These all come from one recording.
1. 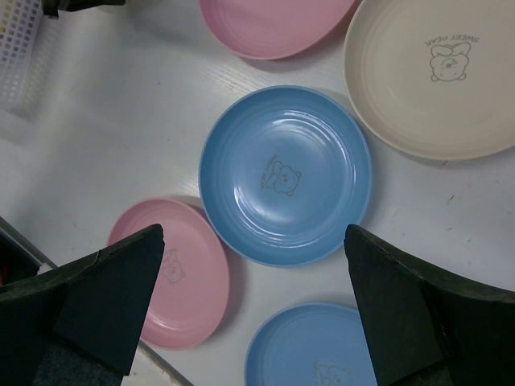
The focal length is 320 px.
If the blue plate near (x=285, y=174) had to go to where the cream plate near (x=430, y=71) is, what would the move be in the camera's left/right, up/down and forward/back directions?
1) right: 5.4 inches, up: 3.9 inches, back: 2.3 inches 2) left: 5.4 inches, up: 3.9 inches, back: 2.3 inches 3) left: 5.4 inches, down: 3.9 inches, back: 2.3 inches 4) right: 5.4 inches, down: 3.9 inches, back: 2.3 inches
1
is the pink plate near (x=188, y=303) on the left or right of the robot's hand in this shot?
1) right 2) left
2
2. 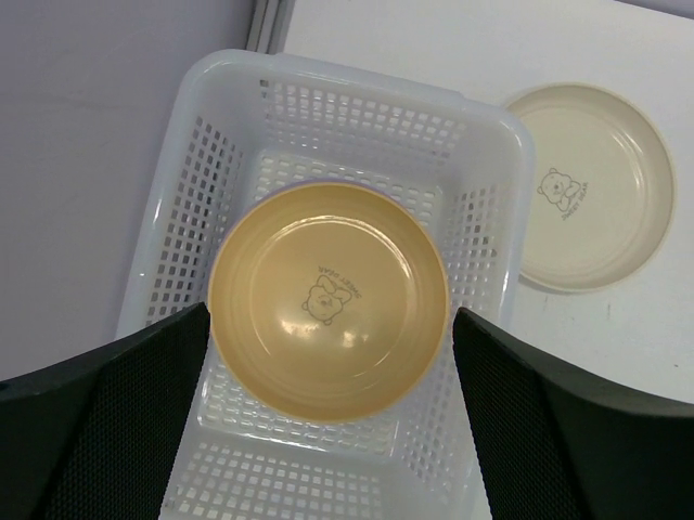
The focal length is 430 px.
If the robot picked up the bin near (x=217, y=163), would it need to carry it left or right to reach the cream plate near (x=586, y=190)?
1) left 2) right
2
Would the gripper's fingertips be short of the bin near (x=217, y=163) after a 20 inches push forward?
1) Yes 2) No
2
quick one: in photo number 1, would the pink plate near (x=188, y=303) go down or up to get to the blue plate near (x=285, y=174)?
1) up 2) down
1
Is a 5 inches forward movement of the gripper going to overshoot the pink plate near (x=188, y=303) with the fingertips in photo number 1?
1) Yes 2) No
1
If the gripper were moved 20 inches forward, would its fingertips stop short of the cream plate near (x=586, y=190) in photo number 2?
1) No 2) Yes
1
